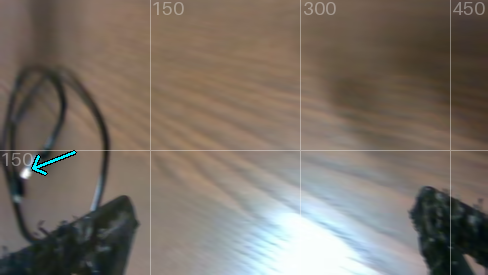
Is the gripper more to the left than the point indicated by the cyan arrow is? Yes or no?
No.

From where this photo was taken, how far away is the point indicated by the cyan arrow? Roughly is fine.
Around 327 mm.

